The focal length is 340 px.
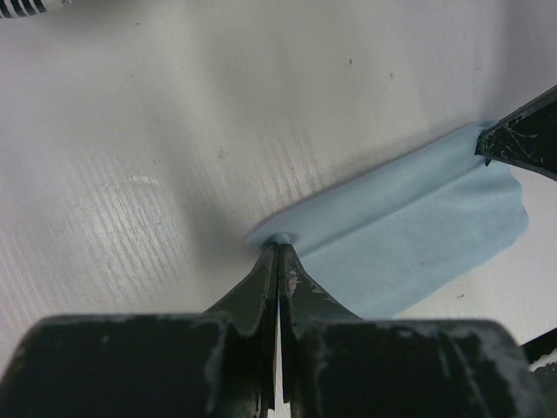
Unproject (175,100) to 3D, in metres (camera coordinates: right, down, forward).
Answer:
(-0.044, -0.043, 0.136)

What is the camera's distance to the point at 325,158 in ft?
0.500

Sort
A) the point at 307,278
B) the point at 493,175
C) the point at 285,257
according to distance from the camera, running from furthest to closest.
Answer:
the point at 493,175
the point at 285,257
the point at 307,278

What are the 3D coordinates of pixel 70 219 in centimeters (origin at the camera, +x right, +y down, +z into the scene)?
(-8.4, 0.5, 13.2)

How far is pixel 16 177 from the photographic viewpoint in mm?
126

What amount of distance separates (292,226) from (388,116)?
0.222ft

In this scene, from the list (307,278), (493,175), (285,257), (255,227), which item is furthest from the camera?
(493,175)

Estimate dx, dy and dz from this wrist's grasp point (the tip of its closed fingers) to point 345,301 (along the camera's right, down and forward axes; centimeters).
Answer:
(3.2, 2.5, 1.2)

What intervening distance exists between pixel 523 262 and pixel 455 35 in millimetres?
125

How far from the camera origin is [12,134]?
12.5 cm

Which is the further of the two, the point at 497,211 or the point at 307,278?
the point at 497,211

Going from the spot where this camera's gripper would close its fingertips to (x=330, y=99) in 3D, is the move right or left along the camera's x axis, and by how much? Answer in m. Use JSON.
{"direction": "right", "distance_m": 0.023}

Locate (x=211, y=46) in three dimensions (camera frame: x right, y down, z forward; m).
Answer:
(-0.029, -0.065, 0.137)

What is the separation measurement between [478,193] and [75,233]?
18.5cm

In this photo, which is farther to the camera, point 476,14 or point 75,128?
point 476,14

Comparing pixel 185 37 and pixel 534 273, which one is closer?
pixel 185 37

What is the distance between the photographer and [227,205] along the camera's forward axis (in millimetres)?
145

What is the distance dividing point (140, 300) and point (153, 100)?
0.268 ft

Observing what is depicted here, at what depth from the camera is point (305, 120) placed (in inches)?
5.85

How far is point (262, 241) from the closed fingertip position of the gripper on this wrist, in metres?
0.008

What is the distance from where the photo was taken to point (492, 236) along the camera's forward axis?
0.578 ft

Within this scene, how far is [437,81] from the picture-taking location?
160 mm

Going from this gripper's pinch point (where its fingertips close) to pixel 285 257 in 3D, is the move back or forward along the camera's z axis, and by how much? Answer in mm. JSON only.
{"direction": "back", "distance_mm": 26}

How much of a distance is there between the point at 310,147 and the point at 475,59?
3.71 inches

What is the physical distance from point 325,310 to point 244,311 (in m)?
0.019

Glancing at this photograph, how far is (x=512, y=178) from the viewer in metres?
0.175

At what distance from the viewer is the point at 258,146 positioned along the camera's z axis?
0.145 meters
